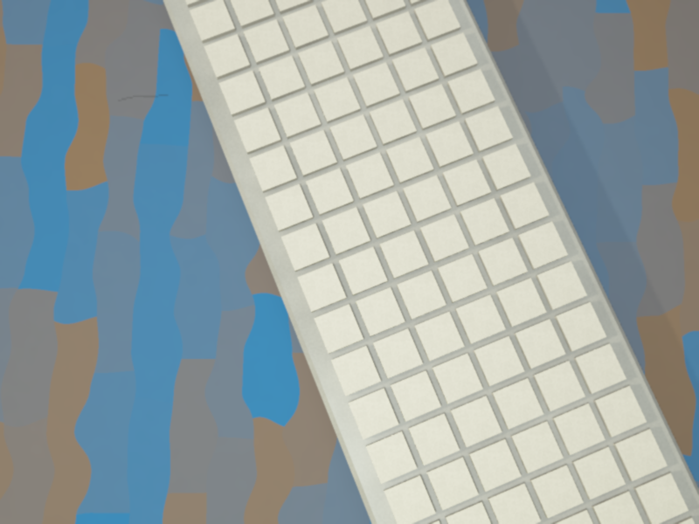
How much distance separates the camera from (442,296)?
33.3 centimetres

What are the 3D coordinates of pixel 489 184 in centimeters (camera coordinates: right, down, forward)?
(6.2, -3.4, 34.5)

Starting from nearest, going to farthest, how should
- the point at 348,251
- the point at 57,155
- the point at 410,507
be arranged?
the point at 410,507, the point at 348,251, the point at 57,155

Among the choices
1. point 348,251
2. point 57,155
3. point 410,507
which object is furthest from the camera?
point 57,155

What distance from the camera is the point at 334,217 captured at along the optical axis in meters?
0.34

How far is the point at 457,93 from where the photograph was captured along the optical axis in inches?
13.76

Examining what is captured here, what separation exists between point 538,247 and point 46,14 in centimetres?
25.5

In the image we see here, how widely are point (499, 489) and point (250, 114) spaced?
19.2 centimetres

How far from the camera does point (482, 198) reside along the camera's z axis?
34.4 centimetres

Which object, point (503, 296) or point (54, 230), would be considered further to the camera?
point (54, 230)

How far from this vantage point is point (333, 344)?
1.078ft

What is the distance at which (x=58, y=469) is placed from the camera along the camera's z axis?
335 mm

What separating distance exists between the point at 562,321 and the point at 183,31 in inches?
8.36

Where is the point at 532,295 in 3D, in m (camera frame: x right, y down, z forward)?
(0.078, 0.014, 0.333)

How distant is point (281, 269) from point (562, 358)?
0.410 feet

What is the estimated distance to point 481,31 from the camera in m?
0.37

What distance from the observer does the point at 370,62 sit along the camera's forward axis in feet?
1.16

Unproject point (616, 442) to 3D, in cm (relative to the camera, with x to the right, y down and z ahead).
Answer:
(11.0, 7.5, 32.4)

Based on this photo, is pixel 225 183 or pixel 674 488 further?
pixel 225 183

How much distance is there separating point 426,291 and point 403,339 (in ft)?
0.07

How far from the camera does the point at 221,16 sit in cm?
35.6

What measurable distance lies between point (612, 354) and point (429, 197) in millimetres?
102
